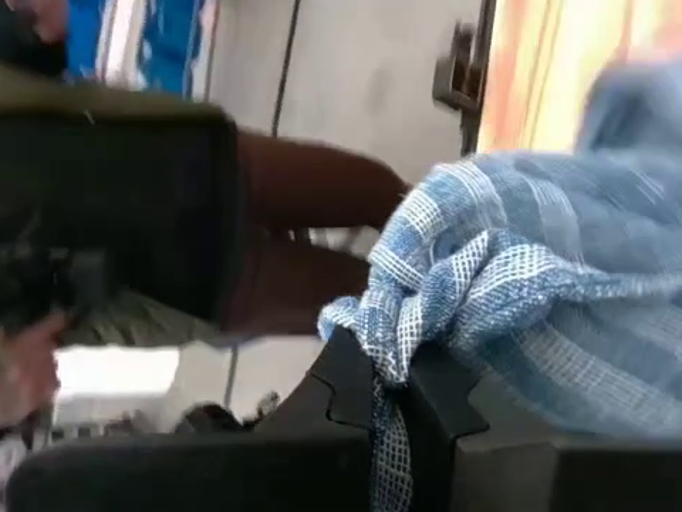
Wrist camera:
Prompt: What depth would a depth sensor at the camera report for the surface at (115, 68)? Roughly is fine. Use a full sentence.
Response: The distance between the camera and the surface at (115, 68) comes out to 2.9 metres.

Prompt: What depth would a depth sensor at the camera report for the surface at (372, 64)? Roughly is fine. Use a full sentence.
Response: The distance between the camera and the surface at (372, 64) comes out to 1.9 metres.

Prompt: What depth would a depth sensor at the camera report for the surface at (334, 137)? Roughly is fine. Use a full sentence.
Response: The distance between the camera and the surface at (334, 137) comes out to 2.0 metres.

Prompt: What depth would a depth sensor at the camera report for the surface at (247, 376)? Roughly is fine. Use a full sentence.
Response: The distance between the camera and the surface at (247, 376) comes out to 2.1 metres.

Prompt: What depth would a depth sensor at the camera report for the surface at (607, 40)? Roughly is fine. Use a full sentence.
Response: The distance between the camera and the surface at (607, 40) comes out to 0.4 metres.

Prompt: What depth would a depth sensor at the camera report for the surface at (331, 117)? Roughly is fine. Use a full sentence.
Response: The distance between the camera and the surface at (331, 117) comes out to 2.0 metres.

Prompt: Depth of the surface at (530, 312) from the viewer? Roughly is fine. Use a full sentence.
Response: In this image, the depth of the surface at (530, 312) is roughly 0.1 metres.

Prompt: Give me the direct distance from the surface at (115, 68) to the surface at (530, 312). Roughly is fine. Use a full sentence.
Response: The estimated distance from the surface at (530, 312) to the surface at (115, 68) is 3.3 metres.

